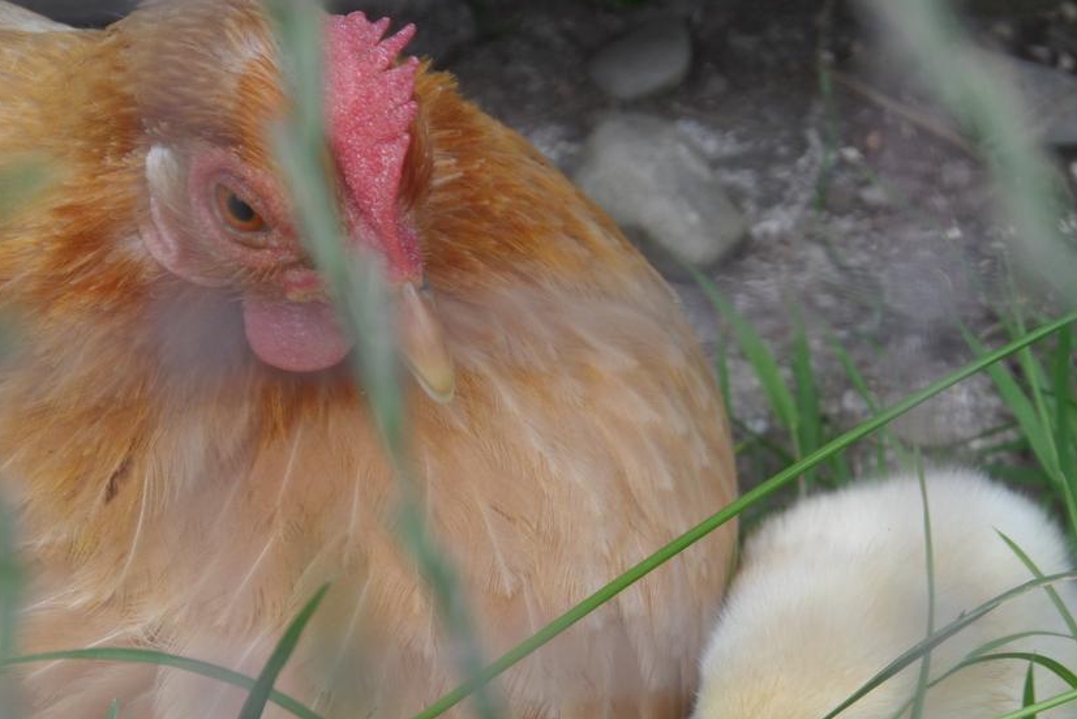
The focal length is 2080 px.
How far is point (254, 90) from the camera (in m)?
0.289
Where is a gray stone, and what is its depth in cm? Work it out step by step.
Pixel: (659, 187)
Endpoints: (592, 132), (730, 247)
Size in pixels = √((730 - 592)² + (247 - 132)²) = 180 px
Physical size ≈ 3.9 cm
Depth = focal length · physical size / size in pixels = 2080 · 3.9 / 180 = 45.1 cm
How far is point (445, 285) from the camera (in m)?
0.309
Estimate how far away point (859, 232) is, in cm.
44.9
